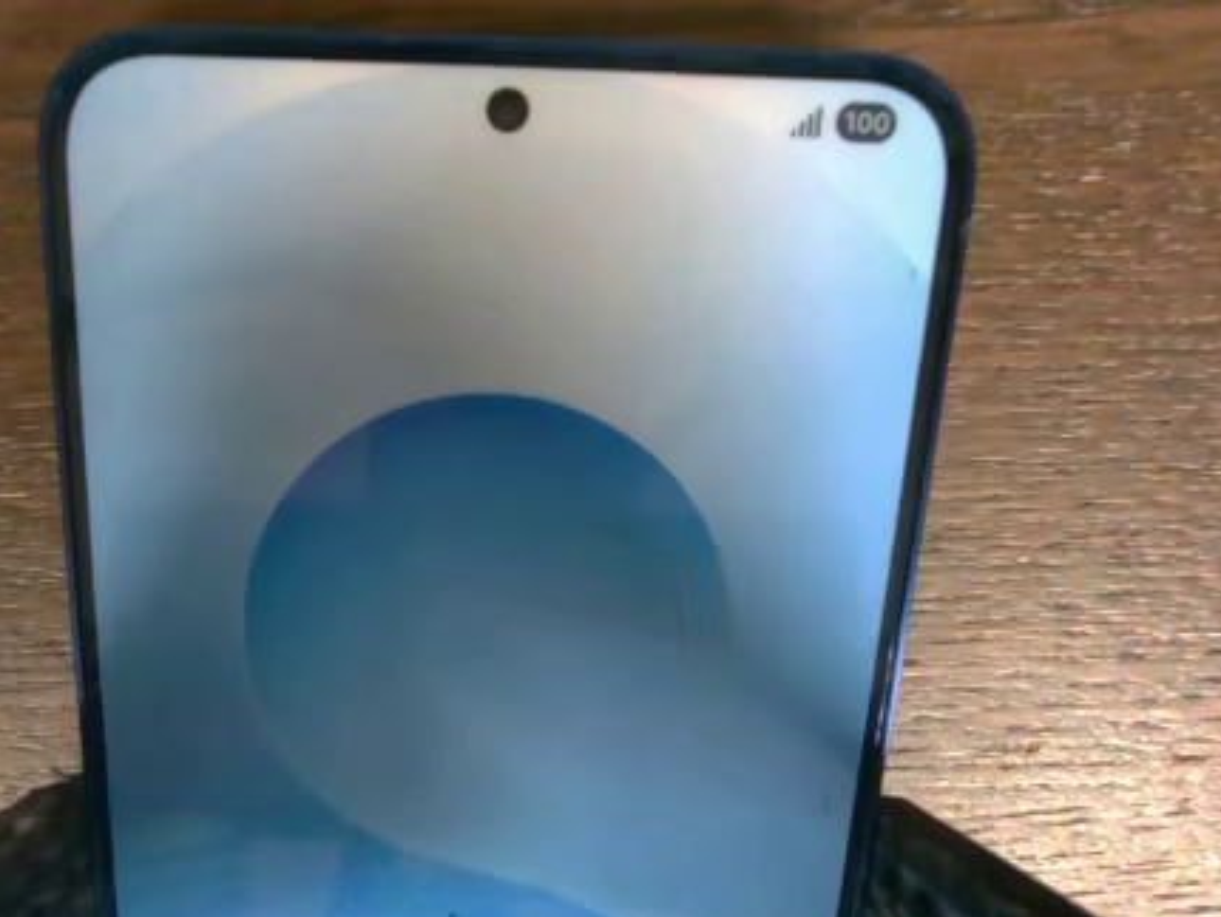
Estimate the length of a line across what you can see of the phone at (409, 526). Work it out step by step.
Physical span: about 7.2 cm
Edge pixels: (69, 526), (918, 526)
Apparent span = 918 - 69 = 849 px
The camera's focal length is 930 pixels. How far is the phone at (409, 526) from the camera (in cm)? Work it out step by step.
Distance from the camera = focal length * physical span / apparent span = 930 * 7.2 / 849 = 7.9 cm
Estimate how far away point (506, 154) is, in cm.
7.0
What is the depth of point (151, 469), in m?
0.077
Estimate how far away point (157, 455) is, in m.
0.077
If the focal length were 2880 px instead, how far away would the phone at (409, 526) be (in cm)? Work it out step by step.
Distance from the camera = focal length * physical span / apparent span = 2880 * 7.2 / 849 = 24.4 cm
